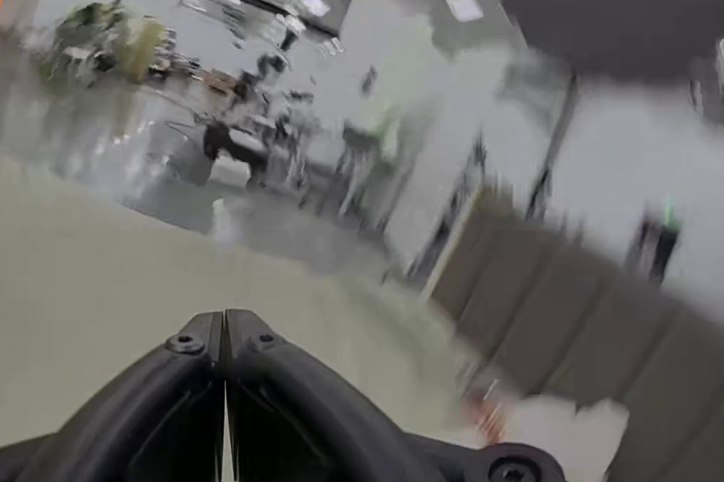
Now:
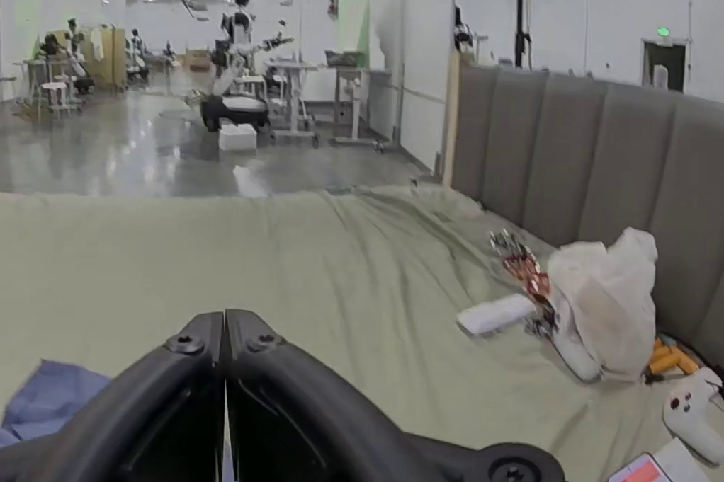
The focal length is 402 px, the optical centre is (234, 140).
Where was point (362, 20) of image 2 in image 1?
[390, 106]
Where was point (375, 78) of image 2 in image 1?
[381, 165]
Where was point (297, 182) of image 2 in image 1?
[274, 238]
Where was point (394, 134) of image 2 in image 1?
[381, 223]
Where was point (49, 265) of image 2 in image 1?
[9, 241]
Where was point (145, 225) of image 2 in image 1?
[119, 236]
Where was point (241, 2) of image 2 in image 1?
[284, 47]
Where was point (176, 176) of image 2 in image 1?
[156, 185]
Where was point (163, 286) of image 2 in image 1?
[118, 311]
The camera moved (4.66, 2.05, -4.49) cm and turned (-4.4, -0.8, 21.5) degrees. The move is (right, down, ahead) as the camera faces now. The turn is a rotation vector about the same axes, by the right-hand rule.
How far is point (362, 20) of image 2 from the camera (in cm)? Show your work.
Same point in image 1: (390, 106)
Lens distortion: too large to triangulate
Depth ≈ 363.3 cm
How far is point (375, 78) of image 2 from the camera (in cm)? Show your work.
Same point in image 1: (381, 165)
Lens distortion: small
Corrected for the turn = (381, 165) rotated by (4.4, 0.8, -21.5) degrees = (381, 78)
Disparity in x = 381 - 375 = 6 px, too small to triangulate
Depth ≈ 400.9 cm
